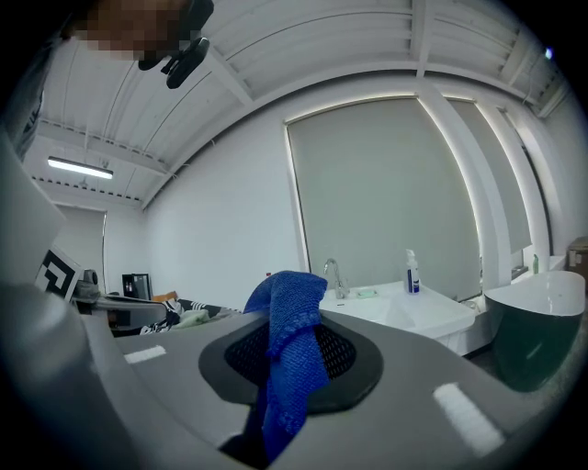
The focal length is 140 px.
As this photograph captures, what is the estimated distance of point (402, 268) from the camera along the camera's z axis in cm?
85.5

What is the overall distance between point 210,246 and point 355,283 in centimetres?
144.5

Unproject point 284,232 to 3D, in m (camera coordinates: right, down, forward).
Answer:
(-0.075, -0.040, 1.053)

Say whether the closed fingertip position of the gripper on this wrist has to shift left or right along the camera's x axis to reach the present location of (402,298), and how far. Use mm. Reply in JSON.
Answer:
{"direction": "right", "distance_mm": 558}

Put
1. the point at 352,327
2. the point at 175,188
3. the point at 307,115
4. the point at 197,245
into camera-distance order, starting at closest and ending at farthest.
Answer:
the point at 352,327 → the point at 307,115 → the point at 197,245 → the point at 175,188

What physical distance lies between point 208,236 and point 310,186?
1202 mm

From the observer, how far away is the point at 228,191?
1330 mm

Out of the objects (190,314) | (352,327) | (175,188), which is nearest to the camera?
(352,327)

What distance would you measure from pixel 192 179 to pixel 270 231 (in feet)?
5.244

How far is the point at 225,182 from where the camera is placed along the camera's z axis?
1.359 m

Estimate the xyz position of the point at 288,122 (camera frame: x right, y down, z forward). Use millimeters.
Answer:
(-57, -1267, 1264)

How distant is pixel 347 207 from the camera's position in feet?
3.383

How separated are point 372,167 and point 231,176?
134.4 centimetres

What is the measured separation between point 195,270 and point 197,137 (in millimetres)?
1800

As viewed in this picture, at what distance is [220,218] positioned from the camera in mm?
1343

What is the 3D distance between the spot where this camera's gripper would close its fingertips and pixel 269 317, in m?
0.025

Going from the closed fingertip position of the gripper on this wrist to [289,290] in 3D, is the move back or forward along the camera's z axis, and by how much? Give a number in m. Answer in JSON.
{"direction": "back", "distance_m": 0.023}

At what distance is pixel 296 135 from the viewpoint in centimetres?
124.9

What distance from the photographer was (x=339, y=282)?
0.790m

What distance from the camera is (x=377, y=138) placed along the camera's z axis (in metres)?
0.955

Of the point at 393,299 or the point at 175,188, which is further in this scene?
the point at 175,188

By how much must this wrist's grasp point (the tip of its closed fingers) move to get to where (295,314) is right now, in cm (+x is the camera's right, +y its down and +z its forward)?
(0.8, -1.1, -3.5)

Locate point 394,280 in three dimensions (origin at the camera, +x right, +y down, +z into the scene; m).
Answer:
(0.740, 0.313, 0.872)

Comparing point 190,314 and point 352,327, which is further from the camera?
point 190,314

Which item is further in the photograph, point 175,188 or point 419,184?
point 175,188

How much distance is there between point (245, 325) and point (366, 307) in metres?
0.734

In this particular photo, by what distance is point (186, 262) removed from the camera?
156.5 cm
